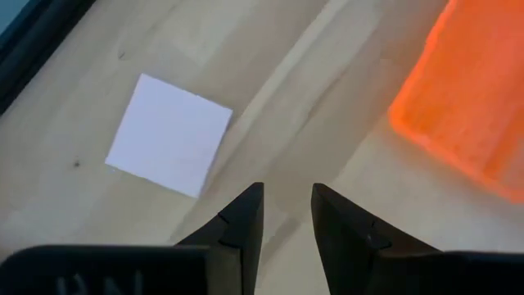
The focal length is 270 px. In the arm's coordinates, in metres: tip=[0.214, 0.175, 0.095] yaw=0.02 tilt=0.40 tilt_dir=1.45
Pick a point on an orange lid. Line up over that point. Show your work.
Orange lid: at (457, 107)
Spot straight below the gripper: (269, 180)
Gap right in the image: about 0.159 m
Gap up in the image: about 0.060 m
Image right, in the arm's axes = (cos(yaw), sin(yaw)) = (cos(0.02), sin(0.02)) = (1.000, 0.020)
Image up, in the arm's axes = (-sin(yaw), cos(yaw)) = (-0.020, 1.000)
Move = gap right * image right + gap up * image up = 0.159 * (1.000, 0.020) + 0.060 * (-0.020, 1.000) = (0.158, 0.063) m
Target = tip + move = (0.214, 0.175) + (0.158, 0.063) = (0.372, 0.238) m
Length of the move = sqrt(0.158^2 + 0.063^2) = 0.170 m
Lined up to begin with (within 0.02 m)? 0.170 >= 0.02, so no
